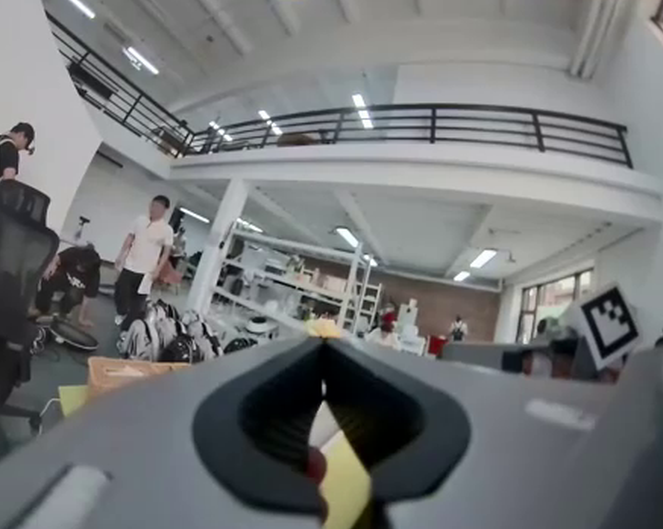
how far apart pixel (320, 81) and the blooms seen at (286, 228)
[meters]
no blooms visible
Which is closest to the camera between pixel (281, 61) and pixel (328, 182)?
pixel (328, 182)
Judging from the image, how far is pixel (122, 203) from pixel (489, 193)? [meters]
6.72
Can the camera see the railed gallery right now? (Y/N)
Y
